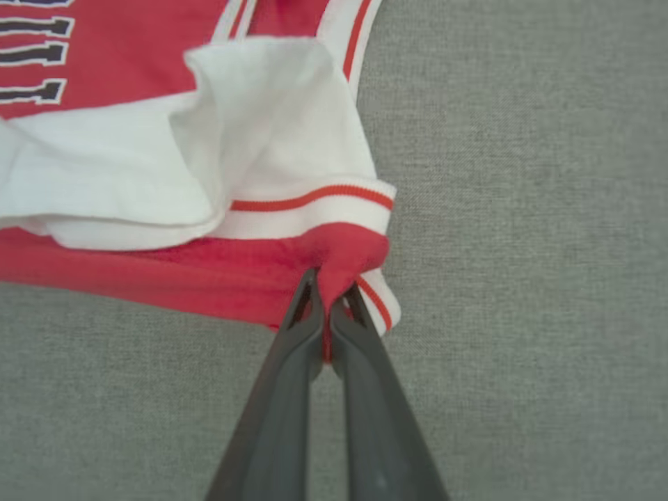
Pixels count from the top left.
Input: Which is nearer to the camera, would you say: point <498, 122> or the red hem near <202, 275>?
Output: The red hem near <202, 275>.
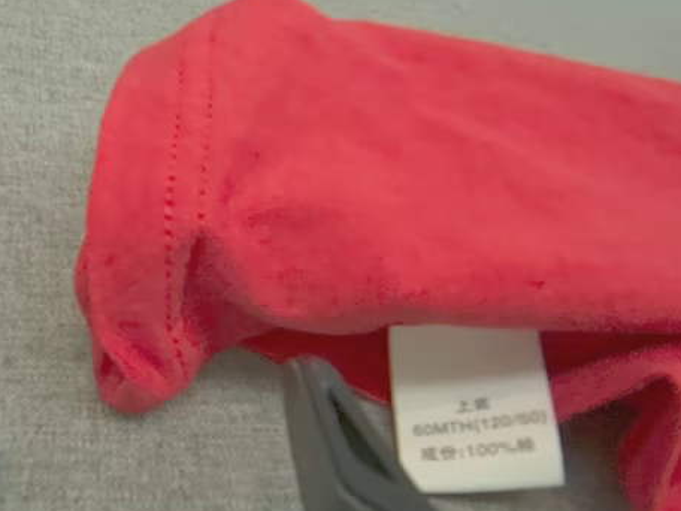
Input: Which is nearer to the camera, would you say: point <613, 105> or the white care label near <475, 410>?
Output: The white care label near <475, 410>.
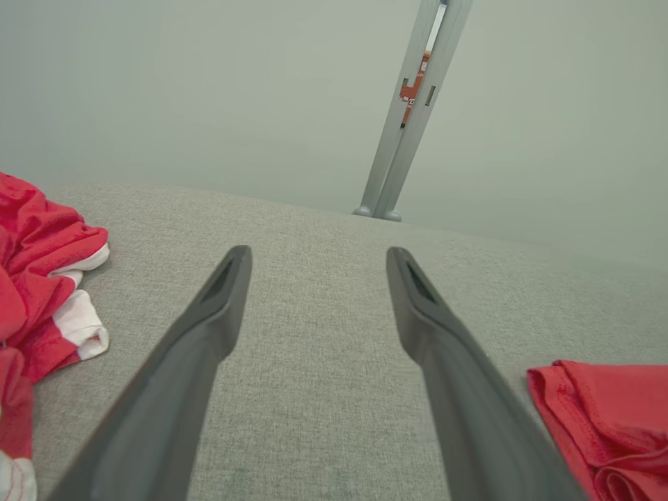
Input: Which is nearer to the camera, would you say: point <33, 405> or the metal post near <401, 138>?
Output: Point <33, 405>.
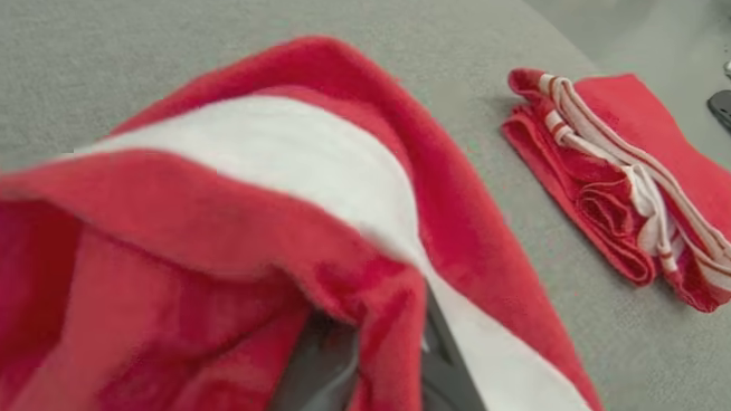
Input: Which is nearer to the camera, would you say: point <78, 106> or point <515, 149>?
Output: Point <78, 106>.
